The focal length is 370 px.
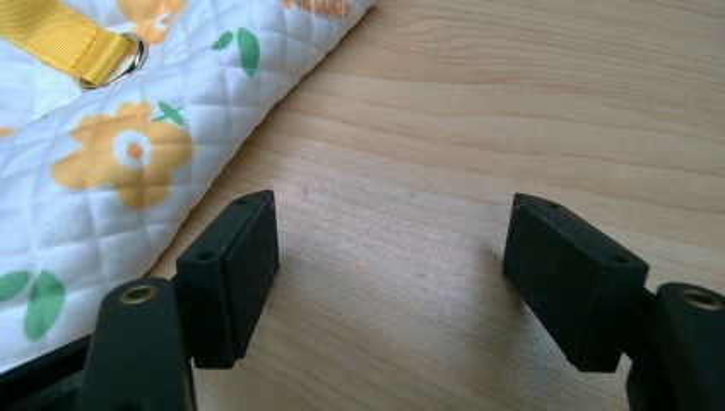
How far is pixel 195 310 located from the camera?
0.210 ft

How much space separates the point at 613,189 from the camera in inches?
4.60

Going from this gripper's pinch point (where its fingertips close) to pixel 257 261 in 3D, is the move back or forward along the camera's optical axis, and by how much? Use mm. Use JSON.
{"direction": "back", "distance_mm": 33}

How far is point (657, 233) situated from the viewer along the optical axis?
0.110 m

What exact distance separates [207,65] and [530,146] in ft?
0.339

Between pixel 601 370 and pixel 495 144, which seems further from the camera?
pixel 495 144

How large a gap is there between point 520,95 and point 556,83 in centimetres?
1.6

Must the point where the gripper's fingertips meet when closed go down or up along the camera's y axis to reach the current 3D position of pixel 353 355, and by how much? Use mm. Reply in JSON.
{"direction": "down", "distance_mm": 31}

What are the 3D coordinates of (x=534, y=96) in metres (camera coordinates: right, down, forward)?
(0.063, -0.039, 0.135)

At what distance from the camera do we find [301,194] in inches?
4.55

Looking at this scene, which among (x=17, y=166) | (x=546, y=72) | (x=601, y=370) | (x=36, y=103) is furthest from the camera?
(x=546, y=72)

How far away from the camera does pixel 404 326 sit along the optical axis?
97mm

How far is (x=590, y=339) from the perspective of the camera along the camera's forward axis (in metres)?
0.064

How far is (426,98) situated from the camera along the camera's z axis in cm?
13.4

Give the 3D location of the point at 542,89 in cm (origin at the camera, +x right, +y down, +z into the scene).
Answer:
(6.7, -4.2, 13.7)

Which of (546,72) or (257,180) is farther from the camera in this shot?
(546,72)

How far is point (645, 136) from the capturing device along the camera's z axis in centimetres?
12.7

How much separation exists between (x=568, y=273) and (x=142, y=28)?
155 millimetres

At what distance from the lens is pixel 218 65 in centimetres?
10.2

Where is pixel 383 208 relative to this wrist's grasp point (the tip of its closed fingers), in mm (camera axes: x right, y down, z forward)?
(-2, -6, 1)

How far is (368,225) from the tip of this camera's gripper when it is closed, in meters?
0.007

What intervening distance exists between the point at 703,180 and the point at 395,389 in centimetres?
11.8

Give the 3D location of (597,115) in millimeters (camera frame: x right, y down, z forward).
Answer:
(84, -32, 131)

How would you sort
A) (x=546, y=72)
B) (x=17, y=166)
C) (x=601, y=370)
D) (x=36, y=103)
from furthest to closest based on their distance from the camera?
(x=546, y=72) > (x=36, y=103) > (x=17, y=166) > (x=601, y=370)

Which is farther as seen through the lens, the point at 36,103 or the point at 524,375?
the point at 36,103

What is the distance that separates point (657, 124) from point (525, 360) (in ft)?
0.324

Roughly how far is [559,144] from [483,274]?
5.6 cm
